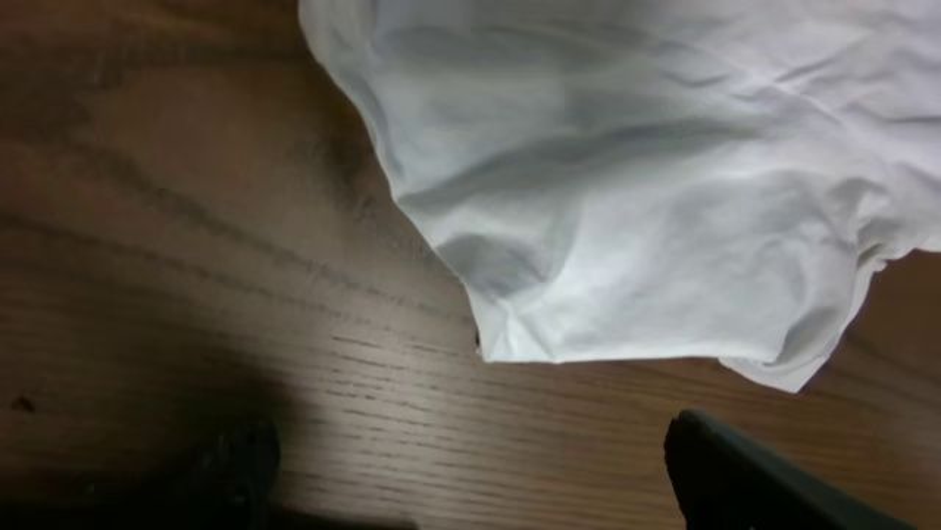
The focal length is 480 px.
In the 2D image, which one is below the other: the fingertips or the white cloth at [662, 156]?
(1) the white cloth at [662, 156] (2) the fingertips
2
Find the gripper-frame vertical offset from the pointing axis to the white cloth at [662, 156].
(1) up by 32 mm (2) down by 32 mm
1
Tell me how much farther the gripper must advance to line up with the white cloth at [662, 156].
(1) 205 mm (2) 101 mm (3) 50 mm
2
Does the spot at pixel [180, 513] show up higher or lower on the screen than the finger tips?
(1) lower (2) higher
1
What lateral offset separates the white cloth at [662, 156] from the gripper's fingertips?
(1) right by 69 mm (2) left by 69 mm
1
